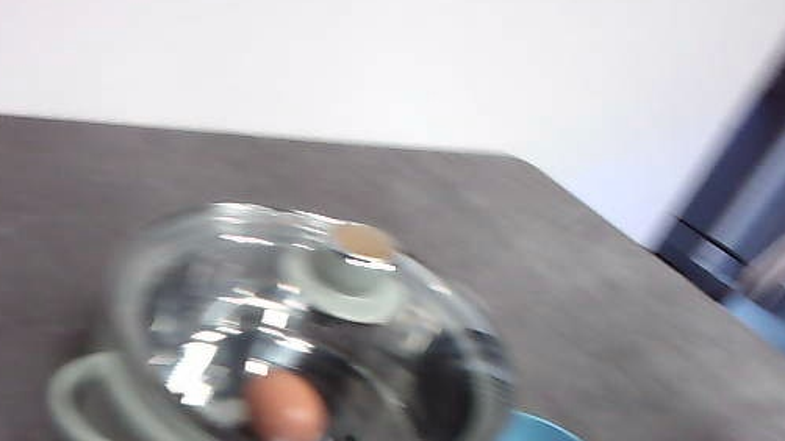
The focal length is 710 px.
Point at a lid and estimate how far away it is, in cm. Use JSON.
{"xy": [241, 332], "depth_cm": 49.7}
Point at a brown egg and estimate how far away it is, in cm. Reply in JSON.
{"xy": [286, 405], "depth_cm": 42.6}
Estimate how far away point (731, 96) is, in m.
1.44
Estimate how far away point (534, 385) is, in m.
0.68
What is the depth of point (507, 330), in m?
0.74
